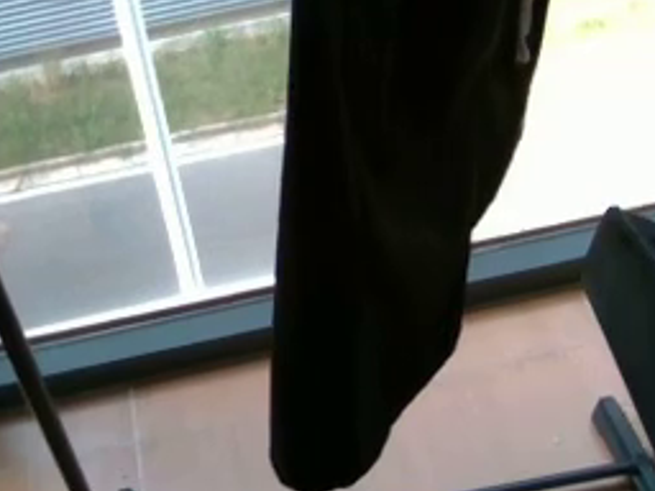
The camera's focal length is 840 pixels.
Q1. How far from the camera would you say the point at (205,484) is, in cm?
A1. 122.7 cm

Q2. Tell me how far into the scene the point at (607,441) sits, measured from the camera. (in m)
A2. 1.254 m

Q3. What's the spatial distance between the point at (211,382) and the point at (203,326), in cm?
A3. 9.4 cm

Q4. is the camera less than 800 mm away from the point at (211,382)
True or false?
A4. false

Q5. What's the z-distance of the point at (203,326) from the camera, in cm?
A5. 137.1 cm

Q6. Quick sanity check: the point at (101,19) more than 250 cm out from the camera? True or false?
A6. false

